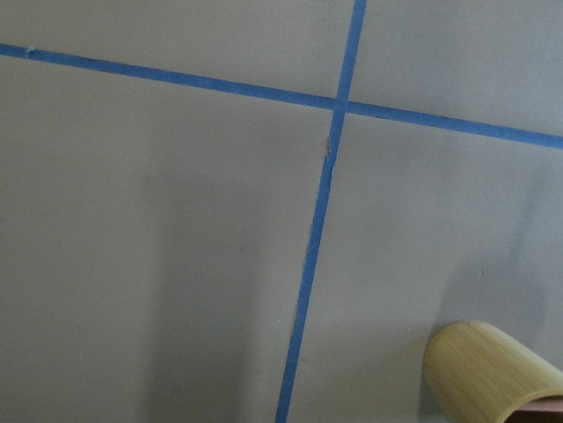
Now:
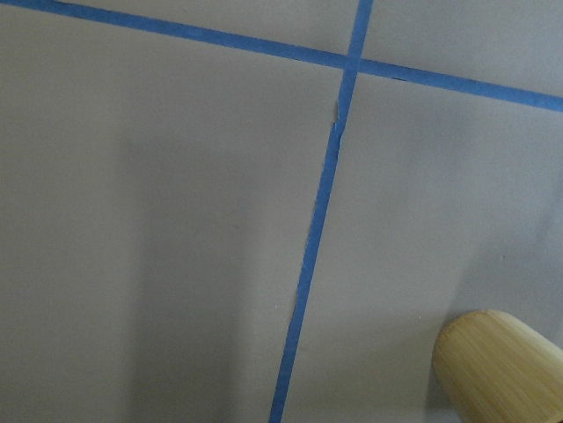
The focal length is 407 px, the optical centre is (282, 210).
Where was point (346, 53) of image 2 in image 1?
[335, 96]
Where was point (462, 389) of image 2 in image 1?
[445, 389]
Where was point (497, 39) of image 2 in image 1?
[464, 82]
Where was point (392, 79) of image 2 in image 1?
[375, 118]
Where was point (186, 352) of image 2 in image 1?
[197, 365]
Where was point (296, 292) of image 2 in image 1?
[296, 307]
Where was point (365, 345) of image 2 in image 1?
[360, 356]
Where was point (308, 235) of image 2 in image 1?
[306, 255]
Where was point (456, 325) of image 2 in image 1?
[441, 335]
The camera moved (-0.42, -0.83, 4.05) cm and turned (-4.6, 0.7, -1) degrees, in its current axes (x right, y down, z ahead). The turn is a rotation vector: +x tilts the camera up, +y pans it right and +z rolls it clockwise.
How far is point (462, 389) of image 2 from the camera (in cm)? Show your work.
In image 1: (445, 389)
Lens distortion: small
Corrected for the turn = (445, 389) rotated by (4.6, -0.7, 1) degrees = (432, 353)
Shift in y = 353 - 389 = -36 px
Pixels from centre = 353 - 210 = 143 px
Depth = (focal length * move down - pixels from centre * move ahead) / shift = (407 * (-0.83) - 143 * 4.05) / (-36) = (-337.81 - 579.15) / (-36) = -916.96 / (-36) = 25.5 cm
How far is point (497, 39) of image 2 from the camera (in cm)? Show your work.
In image 1: (464, 82)
Lens distortion: small
Corrected for the turn = (464, 82) rotated by (4.6, -0.7, 1) degrees = (466, 49)
Shift in x = 466 - 497 = -31 px
Pixels from centre = 466 - 282 = 184 px
Depth = (focal length * move right - pixels from centre * move ahead) / shift = (407 * (-0.42) - 184 * 4.05) / (-31) = (-170.94 - 745.2) / (-31) = -916.14 / (-31) = 29.6 cm
